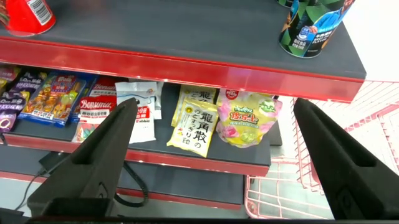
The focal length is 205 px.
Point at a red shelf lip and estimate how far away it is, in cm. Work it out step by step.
Pixel: (187, 63)
Edge pixels: (179, 82), (182, 58)
Size in pixels = √((182 − 179)² + (82 − 58)²) = 24 px
Actual size ≈ 3.6 cm
Depth = focal length × actual size / size in pixels = 205 × 3.6 / 24 = 30.8 cm
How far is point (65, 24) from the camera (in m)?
0.323
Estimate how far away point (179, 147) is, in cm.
66.6
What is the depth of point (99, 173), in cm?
7.8
